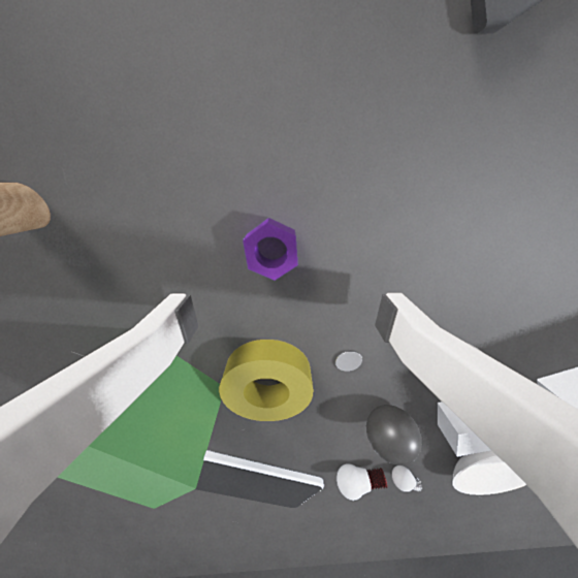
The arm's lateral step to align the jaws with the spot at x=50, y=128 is 10.1 centimetres left.
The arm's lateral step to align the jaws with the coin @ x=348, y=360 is 4.5 centimetres right.
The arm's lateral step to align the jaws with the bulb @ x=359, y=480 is 7.2 centimetres right.
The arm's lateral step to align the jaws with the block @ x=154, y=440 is 7.2 centimetres left.
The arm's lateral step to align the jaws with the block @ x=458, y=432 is 13.2 centimetres right.
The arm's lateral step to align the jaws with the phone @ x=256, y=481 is 3.4 centimetres left.
